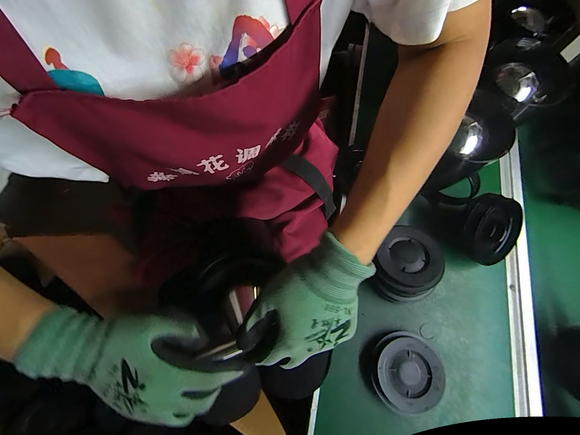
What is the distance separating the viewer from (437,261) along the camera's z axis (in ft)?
1.41

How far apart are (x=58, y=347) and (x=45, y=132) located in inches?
6.92

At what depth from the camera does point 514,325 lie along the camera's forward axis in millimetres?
470

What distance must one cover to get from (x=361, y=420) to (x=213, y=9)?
53.5cm

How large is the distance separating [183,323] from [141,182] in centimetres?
16.6

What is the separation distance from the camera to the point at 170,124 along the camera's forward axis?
20.2cm

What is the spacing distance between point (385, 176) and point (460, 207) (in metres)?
0.35

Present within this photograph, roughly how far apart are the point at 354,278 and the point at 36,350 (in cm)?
27.2

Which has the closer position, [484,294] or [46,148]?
[46,148]

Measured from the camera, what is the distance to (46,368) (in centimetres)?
21.8

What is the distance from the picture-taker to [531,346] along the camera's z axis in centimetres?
45.0

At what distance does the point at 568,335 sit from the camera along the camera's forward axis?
0.46 m

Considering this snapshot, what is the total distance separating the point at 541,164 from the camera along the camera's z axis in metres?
0.58

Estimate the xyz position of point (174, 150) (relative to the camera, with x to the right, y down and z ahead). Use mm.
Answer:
(-103, -60, 230)

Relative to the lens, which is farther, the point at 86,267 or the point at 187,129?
the point at 86,267

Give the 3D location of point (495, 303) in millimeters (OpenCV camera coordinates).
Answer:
(386, 161, 485)

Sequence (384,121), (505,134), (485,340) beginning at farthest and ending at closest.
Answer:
(485,340)
(505,134)
(384,121)

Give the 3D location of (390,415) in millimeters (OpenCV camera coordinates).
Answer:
(164, 321, 421)

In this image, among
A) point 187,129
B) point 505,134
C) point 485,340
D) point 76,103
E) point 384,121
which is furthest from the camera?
point 485,340

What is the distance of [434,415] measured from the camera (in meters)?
0.43

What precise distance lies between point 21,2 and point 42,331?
0.23 meters

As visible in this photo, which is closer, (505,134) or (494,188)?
(505,134)

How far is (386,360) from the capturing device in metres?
0.43
